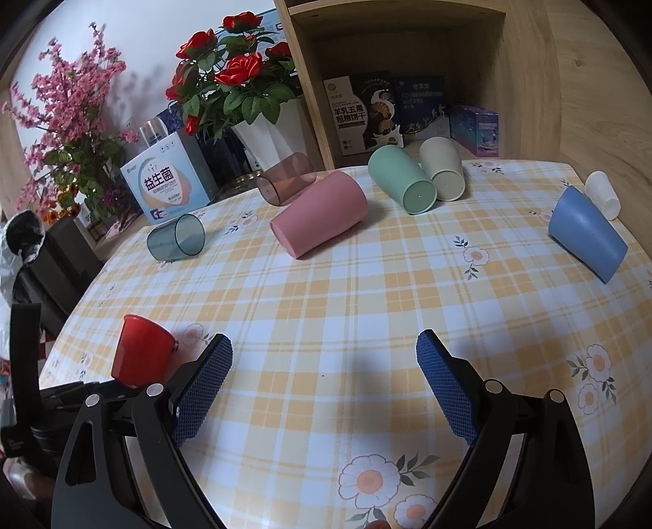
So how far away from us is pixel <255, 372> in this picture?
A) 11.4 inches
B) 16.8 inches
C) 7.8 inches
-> C
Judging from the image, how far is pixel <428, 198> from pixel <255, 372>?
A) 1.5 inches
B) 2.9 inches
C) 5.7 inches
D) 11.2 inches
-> D
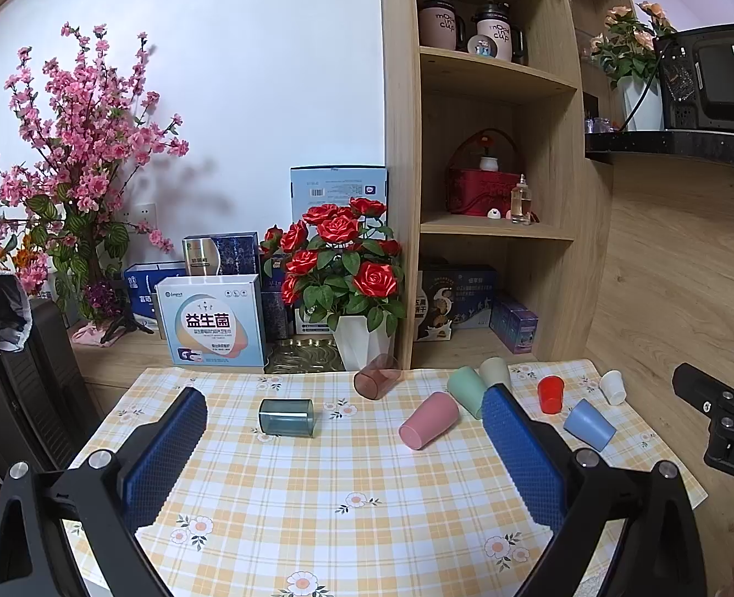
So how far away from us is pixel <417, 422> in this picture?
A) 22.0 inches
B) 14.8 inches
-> A
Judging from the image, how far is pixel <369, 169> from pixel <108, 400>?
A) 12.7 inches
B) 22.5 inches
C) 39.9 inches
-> C
